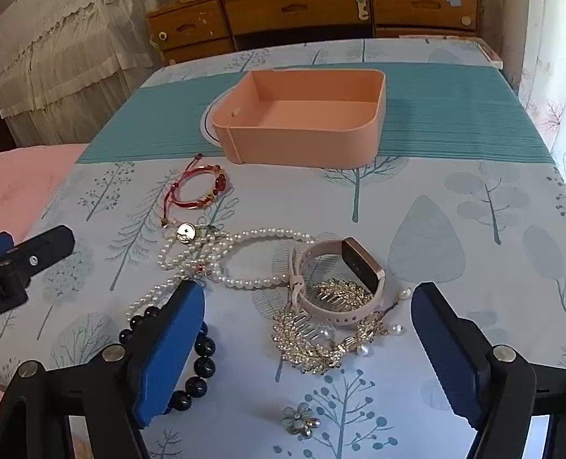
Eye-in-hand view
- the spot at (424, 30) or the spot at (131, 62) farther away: the spot at (131, 62)
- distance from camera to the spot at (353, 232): 25.9 cm
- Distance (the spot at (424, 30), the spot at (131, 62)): 110.8 cm
